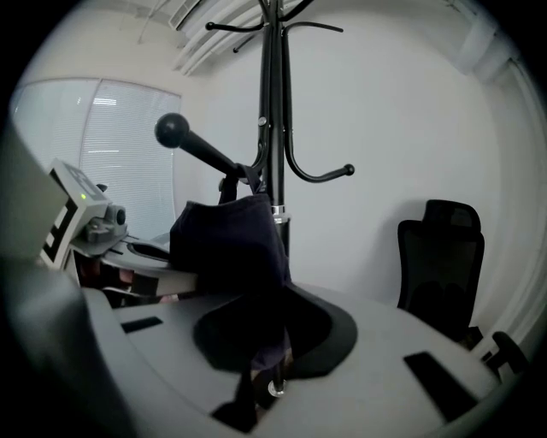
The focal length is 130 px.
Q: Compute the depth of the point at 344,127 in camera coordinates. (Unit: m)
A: About 0.592 m.
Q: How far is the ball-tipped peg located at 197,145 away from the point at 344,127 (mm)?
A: Best guess: 816 mm.
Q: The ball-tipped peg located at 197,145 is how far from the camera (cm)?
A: 8.7 cm.
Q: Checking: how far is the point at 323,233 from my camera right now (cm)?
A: About 76.9 cm.
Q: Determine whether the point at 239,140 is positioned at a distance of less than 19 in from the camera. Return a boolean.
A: false
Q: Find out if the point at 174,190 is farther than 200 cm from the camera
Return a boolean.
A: false
